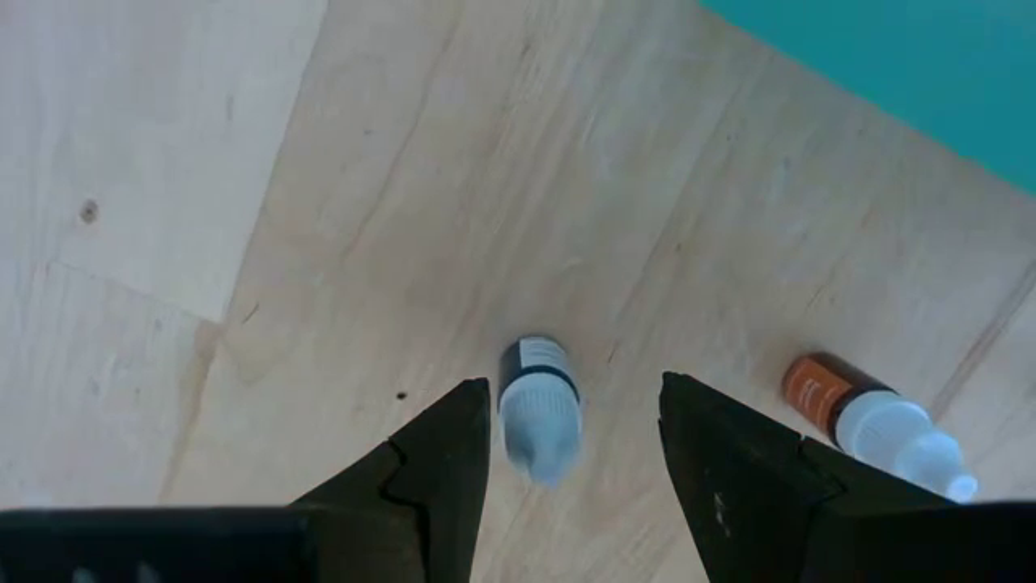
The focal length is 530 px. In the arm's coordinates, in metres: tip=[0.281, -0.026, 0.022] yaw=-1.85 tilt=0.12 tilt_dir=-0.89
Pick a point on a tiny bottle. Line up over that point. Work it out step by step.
Tiny bottle: pixel (876, 423)
Spot straight below the gripper: (570, 387)
Error right in the image ≈ 0.066 m
Error up in the image ≈ -0.010 m
Image right, in the arm's axes = (cos(yaw), sin(yaw)) = (cos(-1.85), sin(-1.85)) = (-0.276, -0.961)
Image up, in the arm's axes = (-sin(yaw), cos(yaw)) = (0.961, -0.276)
Move = error right · image right + error up · image up = 0.066 · (-0.276, -0.961) + (-0.010) · (0.961, -0.276) = (-0.028, -0.061) m
Target = tip + move = (0.281, -0.026) + (-0.028, -0.061) = (0.253, -0.087) m
Distance to move = √((-0.028)² + (-0.061)²) = 0.067 m
Lined up already (within 0.02 m)? 0.067 ≥ 0.02, so no
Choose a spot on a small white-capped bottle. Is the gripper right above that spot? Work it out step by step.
Small white-capped bottle: pixel (541, 415)
Spot straight below the gripper: (570, 387)
Error right in the image ≈ -0.008 m
Error up in the image ≈ -0.001 m
Image right, in the arm's axes = (cos(yaw), sin(yaw)) = (cos(-1.85), sin(-1.85)) = (-0.276, -0.961)
Image up, in the arm's axes = (-sin(yaw), cos(yaw)) = (0.961, -0.276)
Move = error right · image right + error up · image up = -0.008 · (-0.276, -0.961) + (-0.001) · (0.961, -0.276) = (0.001, 0.008) m
Target = tip + move = (0.281, -0.026) + (0.001, 0.008) = (0.282, -0.018) m
Distance to move = √(0.001² + 0.008²) = 0.008 m
Lined up (within 0.02 m)? 0.008 < 0.02, so yes
